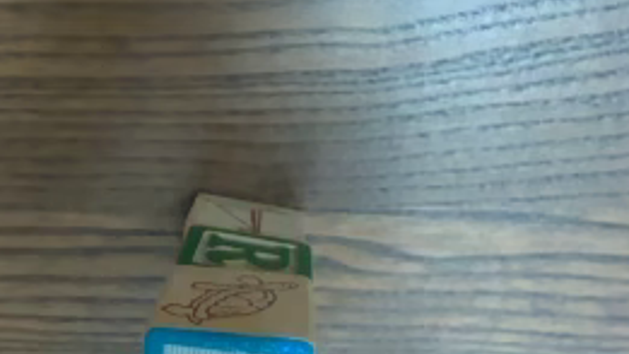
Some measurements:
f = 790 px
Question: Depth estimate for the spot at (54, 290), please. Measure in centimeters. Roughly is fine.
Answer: 23

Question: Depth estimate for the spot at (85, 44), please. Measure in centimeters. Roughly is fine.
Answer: 21

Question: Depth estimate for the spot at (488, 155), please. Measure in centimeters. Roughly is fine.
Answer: 22

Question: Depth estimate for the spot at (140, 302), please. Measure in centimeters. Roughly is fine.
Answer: 23

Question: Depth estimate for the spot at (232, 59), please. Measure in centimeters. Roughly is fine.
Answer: 21

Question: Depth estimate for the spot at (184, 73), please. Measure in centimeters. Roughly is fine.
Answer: 21

